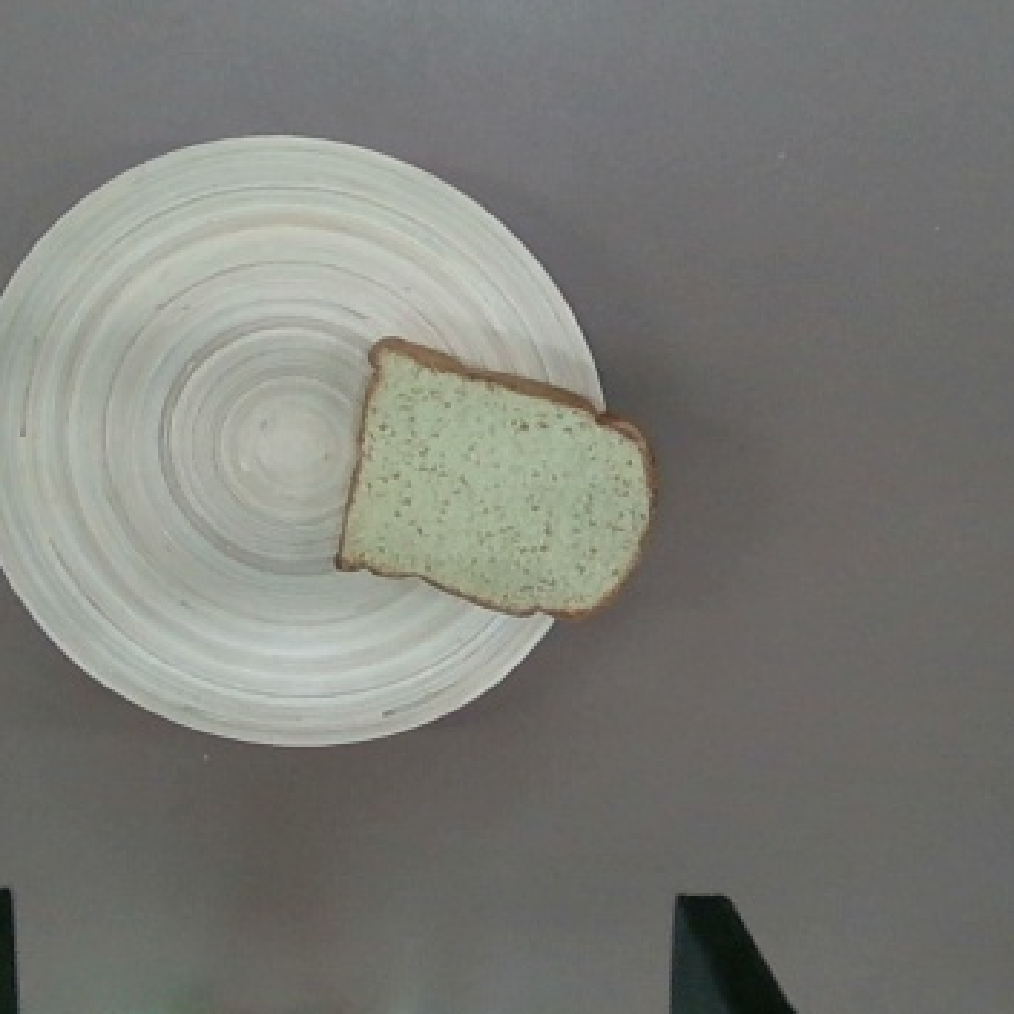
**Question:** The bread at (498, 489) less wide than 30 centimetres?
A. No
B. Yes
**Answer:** B.

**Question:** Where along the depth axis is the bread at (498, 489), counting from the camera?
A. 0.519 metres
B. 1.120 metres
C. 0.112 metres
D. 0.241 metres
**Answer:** A.

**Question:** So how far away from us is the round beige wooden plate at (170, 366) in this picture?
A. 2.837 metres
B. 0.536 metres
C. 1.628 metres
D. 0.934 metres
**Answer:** B.

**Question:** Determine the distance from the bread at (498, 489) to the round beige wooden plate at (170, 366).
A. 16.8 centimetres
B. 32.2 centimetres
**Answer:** A.

